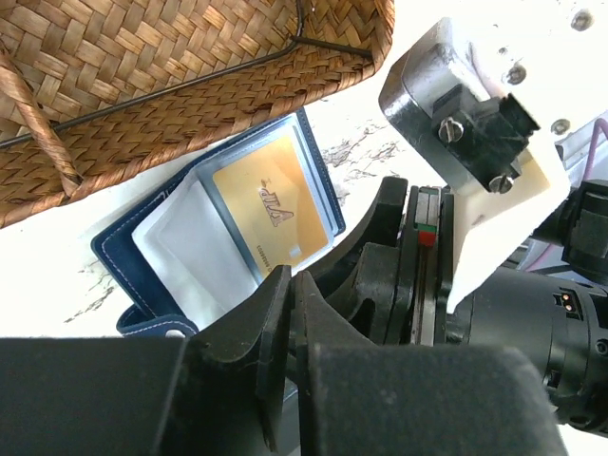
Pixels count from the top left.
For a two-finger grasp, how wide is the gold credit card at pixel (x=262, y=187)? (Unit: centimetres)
5.3

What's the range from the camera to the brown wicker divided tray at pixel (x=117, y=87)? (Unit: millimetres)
183

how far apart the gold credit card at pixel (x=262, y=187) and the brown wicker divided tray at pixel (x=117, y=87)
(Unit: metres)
0.093

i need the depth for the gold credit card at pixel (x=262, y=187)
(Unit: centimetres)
23.0

